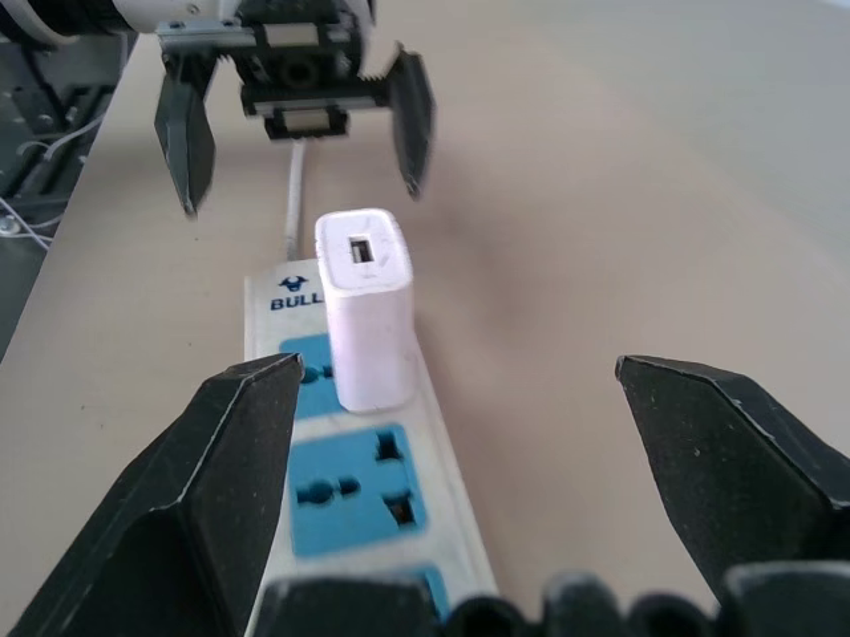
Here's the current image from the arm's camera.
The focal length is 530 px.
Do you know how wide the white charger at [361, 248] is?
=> I'd estimate 0.025 m.
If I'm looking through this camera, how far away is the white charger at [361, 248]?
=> Close to 0.162 m.
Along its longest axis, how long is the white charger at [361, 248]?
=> About 0.066 m.
